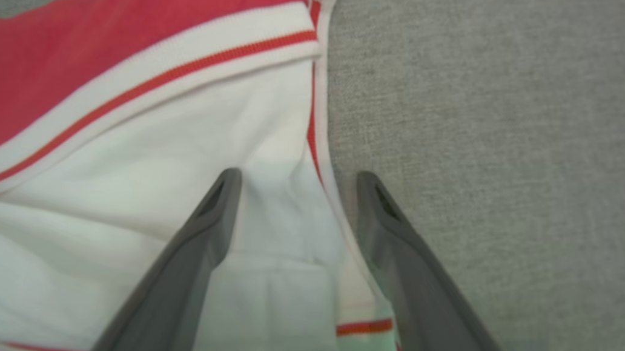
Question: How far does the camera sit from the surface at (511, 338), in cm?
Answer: That's 10.0 centimetres.

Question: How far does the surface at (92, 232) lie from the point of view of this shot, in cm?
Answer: 9.5 centimetres.

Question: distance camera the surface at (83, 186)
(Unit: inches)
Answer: 3.8 inches, roughly.

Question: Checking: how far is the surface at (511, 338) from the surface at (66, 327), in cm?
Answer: About 14.6 centimetres apart.

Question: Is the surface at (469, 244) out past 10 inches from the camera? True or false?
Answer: False.

